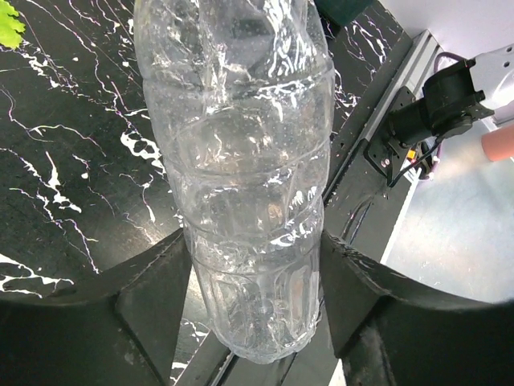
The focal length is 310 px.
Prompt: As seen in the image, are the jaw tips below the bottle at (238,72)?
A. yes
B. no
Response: A

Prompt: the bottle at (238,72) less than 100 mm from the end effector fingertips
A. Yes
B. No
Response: A

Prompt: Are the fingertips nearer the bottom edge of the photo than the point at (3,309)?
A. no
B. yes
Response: A

